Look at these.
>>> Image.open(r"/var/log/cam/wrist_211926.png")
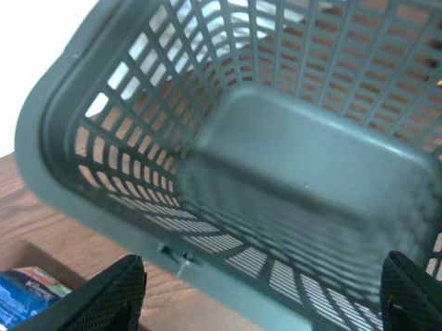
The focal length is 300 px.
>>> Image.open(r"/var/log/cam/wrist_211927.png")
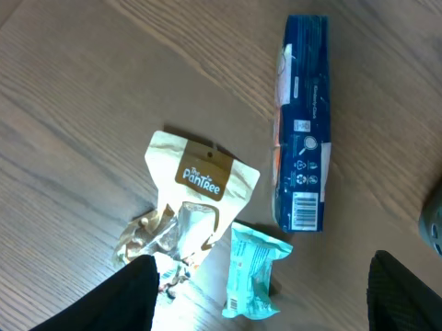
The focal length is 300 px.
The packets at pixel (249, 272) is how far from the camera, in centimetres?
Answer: 38.2 cm.
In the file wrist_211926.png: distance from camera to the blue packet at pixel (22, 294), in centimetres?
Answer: 40.2 cm.
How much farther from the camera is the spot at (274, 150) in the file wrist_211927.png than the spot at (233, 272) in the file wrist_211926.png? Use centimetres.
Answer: 21.8 cm.
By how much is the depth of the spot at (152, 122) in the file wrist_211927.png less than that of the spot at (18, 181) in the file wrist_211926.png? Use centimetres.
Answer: 11.1 cm.
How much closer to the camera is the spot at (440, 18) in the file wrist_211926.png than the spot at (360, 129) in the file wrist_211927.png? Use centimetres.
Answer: 18.7 cm.
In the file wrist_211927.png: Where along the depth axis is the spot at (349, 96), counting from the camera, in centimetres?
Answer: 43.2 cm.
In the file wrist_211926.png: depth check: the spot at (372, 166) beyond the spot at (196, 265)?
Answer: Yes.
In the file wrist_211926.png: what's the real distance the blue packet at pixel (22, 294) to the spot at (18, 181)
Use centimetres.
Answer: 21.8 cm.
